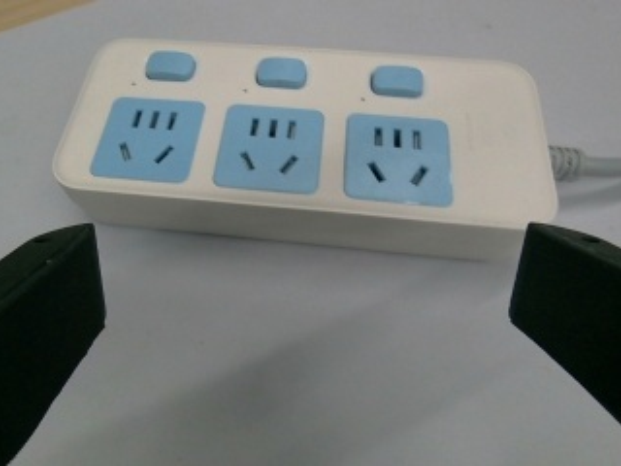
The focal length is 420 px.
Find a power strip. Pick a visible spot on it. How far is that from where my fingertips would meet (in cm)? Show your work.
Where the fingertips would meet: pixel (313, 240), depth ≈ 11.2 cm
Power strip: pixel (352, 150), depth ≈ 13.9 cm
Forward = object depth − fingertip depth = 13.9 − 11.2 = 2.7 cm
Right of the fingertips ≈ 1.5 cm
Down from the fingertips ≈ -2.9 cm
Distance = √(forward² + right² + down²) = √(2.7² + 1.5² + (-2.9)²) = 4.2 cm
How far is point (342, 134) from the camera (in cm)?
14.2
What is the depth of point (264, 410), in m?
0.134
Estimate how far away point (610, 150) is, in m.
0.169
